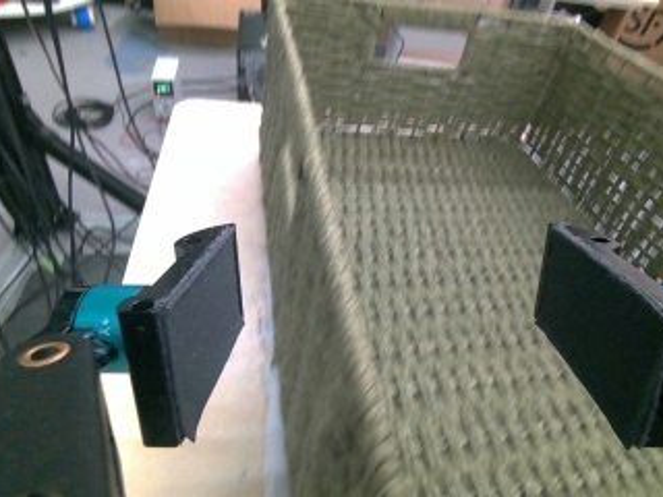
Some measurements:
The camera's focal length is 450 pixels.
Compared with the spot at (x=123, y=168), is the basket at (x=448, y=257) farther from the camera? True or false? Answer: False.
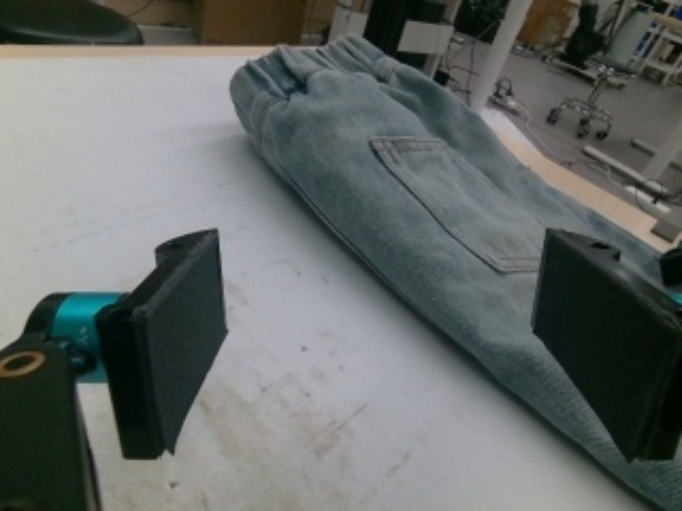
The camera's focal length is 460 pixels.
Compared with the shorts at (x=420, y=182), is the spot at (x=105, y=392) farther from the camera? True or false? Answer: False.
